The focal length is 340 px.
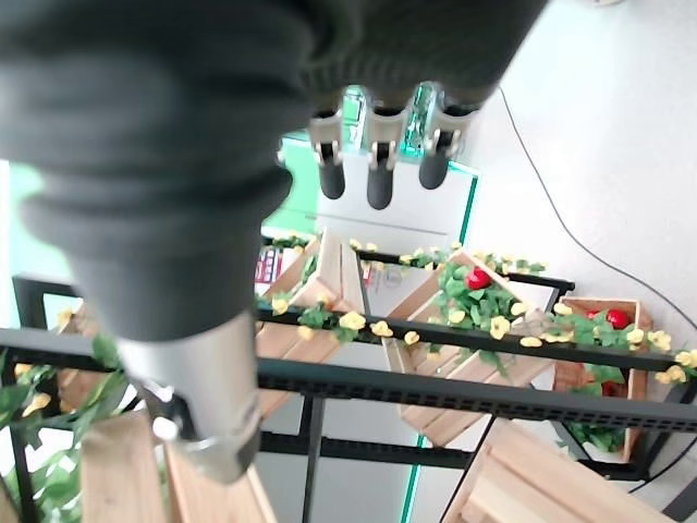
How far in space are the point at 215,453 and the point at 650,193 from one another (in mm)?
1377

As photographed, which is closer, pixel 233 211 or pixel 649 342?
pixel 233 211

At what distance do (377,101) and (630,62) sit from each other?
1591 mm

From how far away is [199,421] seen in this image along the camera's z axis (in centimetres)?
8.5

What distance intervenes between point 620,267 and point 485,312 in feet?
1.80

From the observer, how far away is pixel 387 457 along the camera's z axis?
0.86 metres

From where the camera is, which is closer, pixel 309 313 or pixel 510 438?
pixel 510 438

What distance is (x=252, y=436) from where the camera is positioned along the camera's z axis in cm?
9.7

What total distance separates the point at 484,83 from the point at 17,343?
614 mm

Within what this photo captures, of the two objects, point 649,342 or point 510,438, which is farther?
point 649,342

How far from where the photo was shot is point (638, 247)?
103.0 centimetres

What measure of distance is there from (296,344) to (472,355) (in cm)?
41.8

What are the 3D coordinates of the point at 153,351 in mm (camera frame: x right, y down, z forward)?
(-38, 16, 73)

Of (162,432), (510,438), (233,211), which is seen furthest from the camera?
(510,438)

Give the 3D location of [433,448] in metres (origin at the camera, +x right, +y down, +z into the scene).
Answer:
(0.261, 0.437, 0.885)

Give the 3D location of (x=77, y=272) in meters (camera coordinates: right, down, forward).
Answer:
(-0.048, -0.001, 0.064)

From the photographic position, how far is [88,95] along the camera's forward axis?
0.147 feet

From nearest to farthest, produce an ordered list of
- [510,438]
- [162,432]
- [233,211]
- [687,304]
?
1. [233,211]
2. [162,432]
3. [510,438]
4. [687,304]

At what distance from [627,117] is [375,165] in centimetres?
143.7

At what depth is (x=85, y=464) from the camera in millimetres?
376

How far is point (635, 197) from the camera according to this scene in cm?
106.8

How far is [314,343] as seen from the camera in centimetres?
76.3

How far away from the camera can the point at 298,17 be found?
5.2 centimetres
